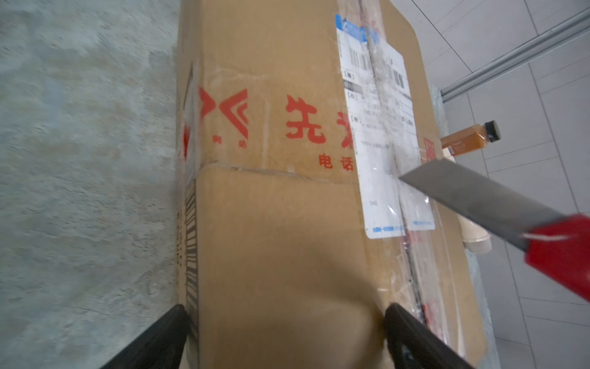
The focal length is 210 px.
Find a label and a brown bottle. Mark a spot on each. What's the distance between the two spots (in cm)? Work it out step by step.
Label: at (382, 187), depth ≈ 11.3 cm
Brown bottle: at (472, 139), depth ≈ 45.6 cm
Gap across the image ≈ 38.1 cm
Depth gap = 45.6 - 11.3 = 34.3 cm
Distance = √(gap across the image² + depth gap²) = √(38.1² + 34.3²) = 51.3 cm
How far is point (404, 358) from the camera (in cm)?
7.9
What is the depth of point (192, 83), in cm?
8.9
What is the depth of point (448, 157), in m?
0.480
